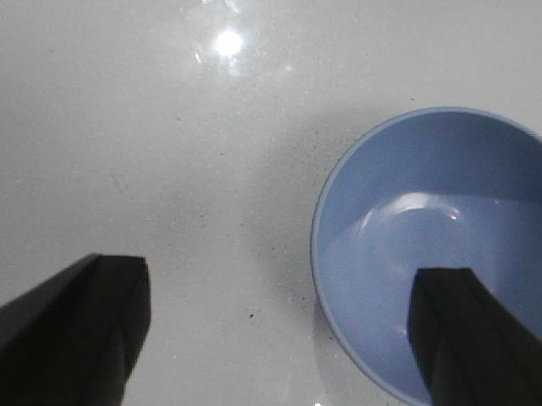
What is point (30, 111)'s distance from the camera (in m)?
0.29

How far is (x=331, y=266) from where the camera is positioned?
273 mm

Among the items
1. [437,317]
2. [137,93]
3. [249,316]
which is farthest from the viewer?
[137,93]

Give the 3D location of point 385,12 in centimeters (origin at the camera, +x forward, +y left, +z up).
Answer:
(30.7, -7.1, 11.8)

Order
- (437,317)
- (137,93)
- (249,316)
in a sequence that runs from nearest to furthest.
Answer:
1. (437,317)
2. (249,316)
3. (137,93)

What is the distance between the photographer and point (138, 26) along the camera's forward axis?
30.3 centimetres

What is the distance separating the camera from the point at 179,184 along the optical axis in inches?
11.12

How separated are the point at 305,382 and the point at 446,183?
0.427 feet

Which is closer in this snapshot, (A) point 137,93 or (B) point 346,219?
(B) point 346,219

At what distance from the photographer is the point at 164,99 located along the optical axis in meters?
0.29

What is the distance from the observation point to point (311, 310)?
0.27 meters

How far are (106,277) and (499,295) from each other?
0.23 meters

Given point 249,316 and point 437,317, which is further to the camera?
point 249,316

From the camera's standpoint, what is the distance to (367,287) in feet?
0.89

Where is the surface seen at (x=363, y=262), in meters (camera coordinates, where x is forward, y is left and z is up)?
(0.275, -0.051, -0.032)

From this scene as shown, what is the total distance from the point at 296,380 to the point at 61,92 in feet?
0.68

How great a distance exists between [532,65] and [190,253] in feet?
0.76

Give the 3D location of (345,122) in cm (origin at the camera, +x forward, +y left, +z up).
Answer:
(29.1, -4.4, 4.7)

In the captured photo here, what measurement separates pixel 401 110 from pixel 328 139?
4.7 centimetres

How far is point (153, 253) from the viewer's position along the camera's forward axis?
10.81 inches

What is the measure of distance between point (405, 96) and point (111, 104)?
172 millimetres

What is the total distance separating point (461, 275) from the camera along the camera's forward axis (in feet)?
0.34

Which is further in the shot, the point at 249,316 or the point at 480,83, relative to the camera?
the point at 480,83
